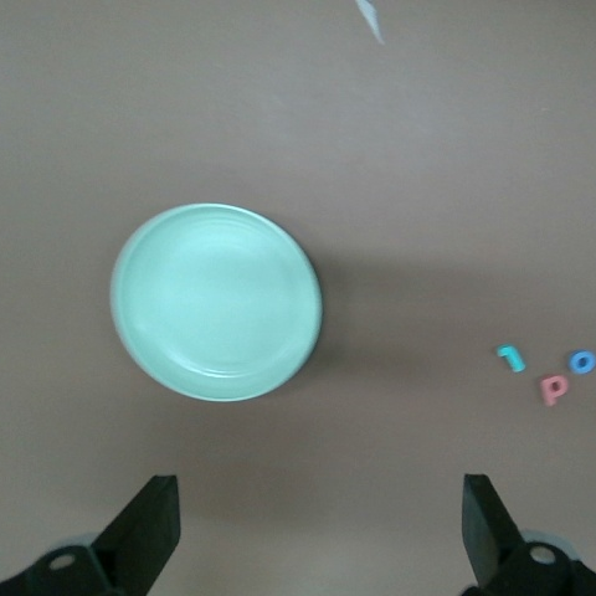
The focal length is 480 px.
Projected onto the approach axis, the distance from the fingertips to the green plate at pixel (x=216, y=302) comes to 12.7 inches.
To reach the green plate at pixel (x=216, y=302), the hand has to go left.
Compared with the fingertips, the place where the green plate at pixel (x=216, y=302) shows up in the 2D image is higher.
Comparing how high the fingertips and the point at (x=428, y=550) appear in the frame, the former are higher.
